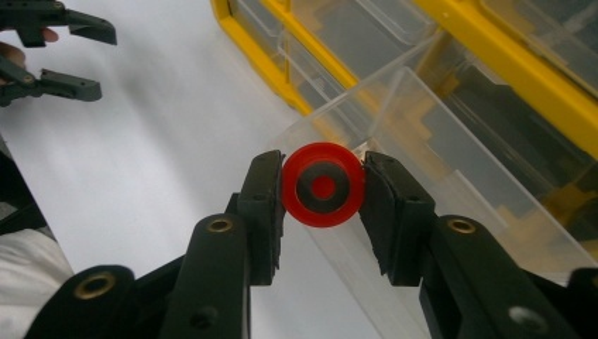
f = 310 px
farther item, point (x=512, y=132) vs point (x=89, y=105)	point (x=89, y=105)
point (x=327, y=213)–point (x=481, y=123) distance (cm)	19.5
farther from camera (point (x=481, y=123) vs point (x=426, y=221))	point (x=481, y=123)
